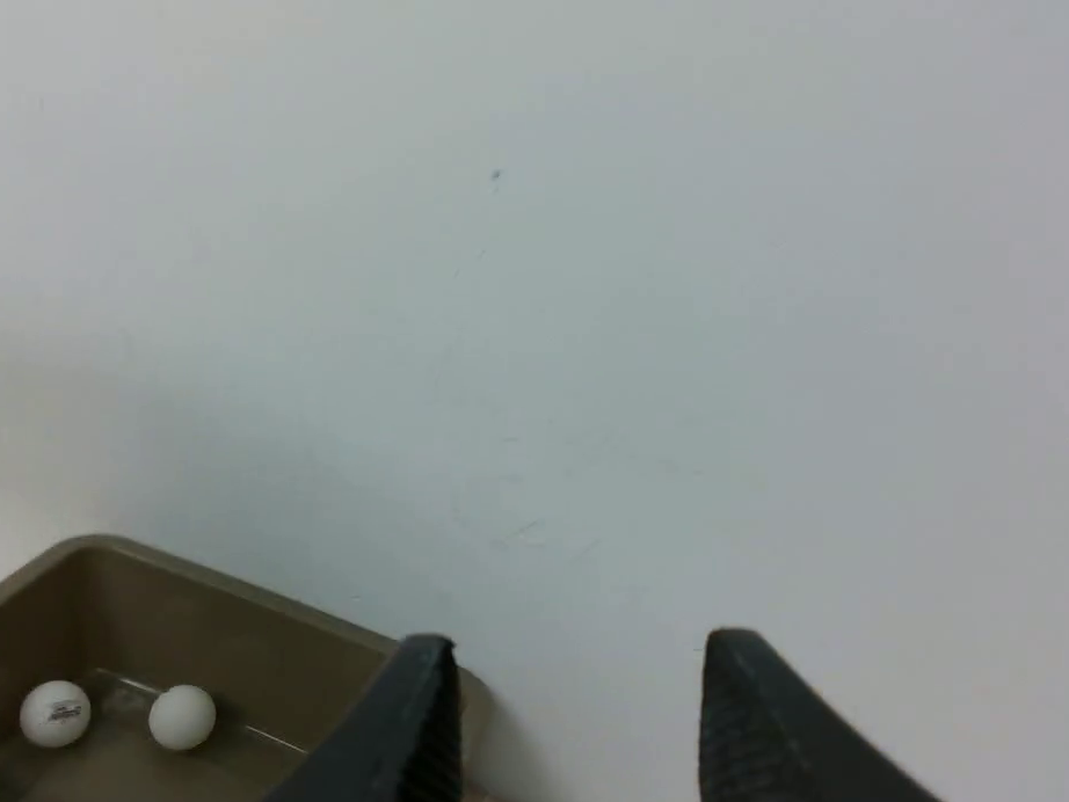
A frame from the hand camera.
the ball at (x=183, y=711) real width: 4 centimeters
